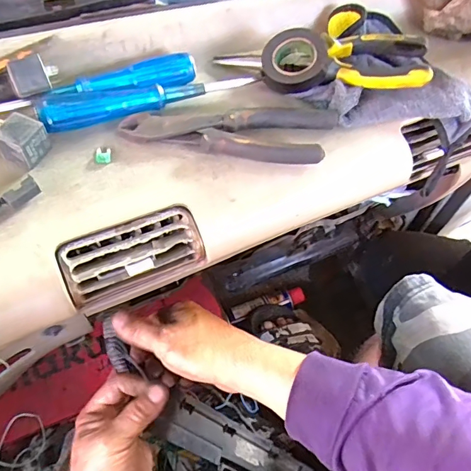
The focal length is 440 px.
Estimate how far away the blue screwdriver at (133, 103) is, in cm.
38.9
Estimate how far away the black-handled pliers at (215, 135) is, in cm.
37.3
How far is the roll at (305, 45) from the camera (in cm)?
40.3
